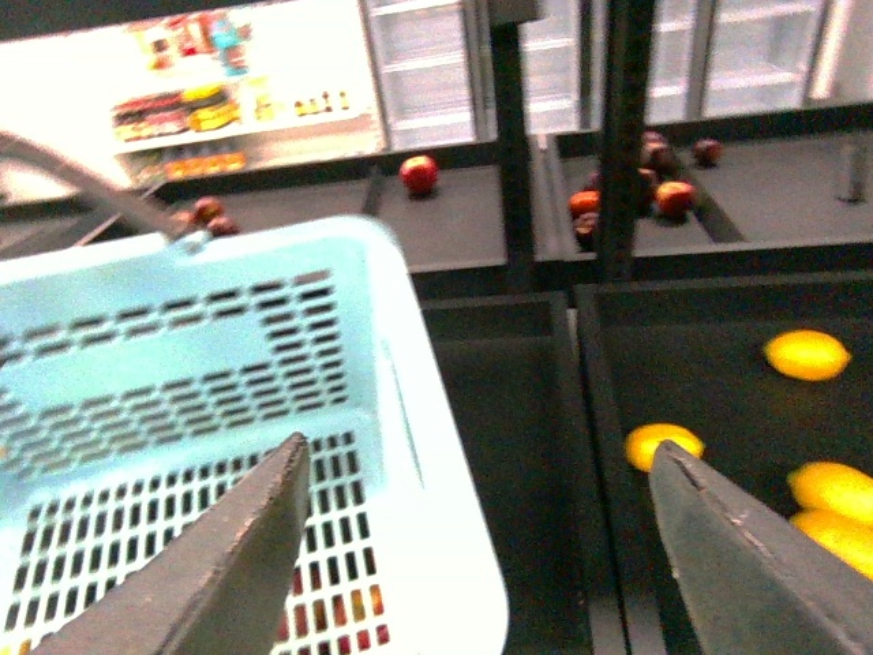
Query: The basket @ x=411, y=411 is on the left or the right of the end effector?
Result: Left
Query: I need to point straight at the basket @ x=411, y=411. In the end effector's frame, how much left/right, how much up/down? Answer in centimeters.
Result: 2 centimeters to the left and 10 centimeters down
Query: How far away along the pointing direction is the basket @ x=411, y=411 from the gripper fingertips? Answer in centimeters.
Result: About 14 centimeters
